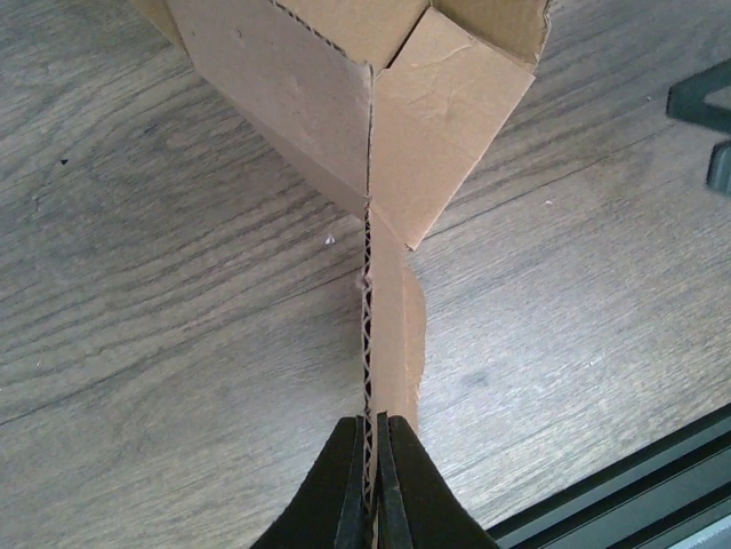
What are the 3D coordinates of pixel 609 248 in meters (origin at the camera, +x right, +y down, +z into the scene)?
(0.147, -0.018, 0.274)

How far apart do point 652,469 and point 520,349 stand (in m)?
0.12

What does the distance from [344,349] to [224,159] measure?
12.9 centimetres

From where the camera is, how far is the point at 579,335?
10.80 inches

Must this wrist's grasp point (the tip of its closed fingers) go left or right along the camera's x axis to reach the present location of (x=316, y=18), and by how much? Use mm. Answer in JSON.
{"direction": "left", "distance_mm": 24}

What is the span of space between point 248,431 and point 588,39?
31.1 cm

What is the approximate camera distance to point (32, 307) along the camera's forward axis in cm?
24.8

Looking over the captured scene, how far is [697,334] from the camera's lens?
28.1 centimetres

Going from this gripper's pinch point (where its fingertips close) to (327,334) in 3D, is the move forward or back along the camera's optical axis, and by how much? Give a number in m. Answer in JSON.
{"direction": "forward", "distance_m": 0.167}

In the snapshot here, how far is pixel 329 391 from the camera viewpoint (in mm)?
263

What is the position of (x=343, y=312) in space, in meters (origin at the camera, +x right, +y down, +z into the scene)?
(-0.016, 0.020, 0.263)

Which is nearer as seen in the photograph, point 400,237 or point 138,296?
point 400,237

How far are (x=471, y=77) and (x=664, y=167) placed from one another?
0.16 meters

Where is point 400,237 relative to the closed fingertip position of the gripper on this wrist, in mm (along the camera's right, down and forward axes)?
(13, -53, 109)

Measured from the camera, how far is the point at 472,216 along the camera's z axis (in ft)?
0.88

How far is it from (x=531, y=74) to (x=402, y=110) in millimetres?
60

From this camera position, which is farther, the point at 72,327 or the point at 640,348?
the point at 640,348

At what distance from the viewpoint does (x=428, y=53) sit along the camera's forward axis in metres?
0.20

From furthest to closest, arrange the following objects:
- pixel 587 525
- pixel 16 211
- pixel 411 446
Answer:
1. pixel 587 525
2. pixel 16 211
3. pixel 411 446

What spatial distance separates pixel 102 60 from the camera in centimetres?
24.8

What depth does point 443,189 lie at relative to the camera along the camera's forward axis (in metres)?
0.20

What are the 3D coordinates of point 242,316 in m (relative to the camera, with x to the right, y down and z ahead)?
(-0.073, 0.022, 0.258)

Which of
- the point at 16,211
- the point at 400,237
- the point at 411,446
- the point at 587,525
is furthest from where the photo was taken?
the point at 587,525

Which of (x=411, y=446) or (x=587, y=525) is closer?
(x=411, y=446)

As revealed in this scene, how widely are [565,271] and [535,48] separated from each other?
13.4 centimetres

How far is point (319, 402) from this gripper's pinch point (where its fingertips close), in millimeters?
175

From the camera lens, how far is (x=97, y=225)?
0.25 m
